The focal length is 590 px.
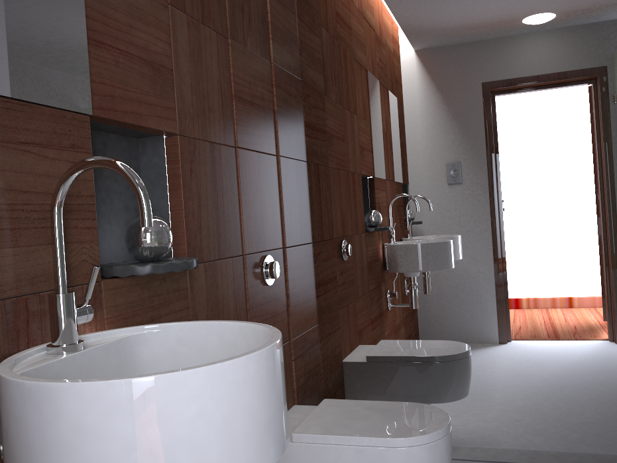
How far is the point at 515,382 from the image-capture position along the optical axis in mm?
2081

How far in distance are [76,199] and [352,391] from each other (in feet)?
4.91

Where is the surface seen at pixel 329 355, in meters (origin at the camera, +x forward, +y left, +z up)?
(2.30, -0.08, -0.48)

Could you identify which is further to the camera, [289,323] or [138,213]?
[289,323]

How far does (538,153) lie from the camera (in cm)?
203

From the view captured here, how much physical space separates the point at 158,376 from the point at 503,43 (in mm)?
1791

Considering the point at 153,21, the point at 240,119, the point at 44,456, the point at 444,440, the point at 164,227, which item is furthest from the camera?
the point at 240,119

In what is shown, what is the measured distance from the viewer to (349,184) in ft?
7.38

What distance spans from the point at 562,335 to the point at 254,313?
1.07m

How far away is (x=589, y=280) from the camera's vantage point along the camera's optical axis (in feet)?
6.53

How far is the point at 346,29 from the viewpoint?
87.7 inches

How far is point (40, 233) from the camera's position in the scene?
0.99 meters

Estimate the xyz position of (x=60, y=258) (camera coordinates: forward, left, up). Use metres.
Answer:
(0.96, 0.40, -0.04)

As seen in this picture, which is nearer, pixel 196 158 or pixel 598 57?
pixel 196 158

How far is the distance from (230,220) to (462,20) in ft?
3.74

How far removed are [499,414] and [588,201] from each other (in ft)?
2.66

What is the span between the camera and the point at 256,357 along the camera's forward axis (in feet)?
2.65

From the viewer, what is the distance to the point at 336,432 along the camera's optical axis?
1.68m

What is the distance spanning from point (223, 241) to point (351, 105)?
0.89 metres

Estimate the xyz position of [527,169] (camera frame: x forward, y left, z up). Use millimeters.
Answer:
(2040, -762, 216)

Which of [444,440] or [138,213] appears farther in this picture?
[444,440]

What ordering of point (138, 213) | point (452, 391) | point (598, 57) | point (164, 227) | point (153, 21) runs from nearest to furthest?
point (164, 227), point (153, 21), point (138, 213), point (598, 57), point (452, 391)

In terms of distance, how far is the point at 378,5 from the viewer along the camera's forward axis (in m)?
2.19
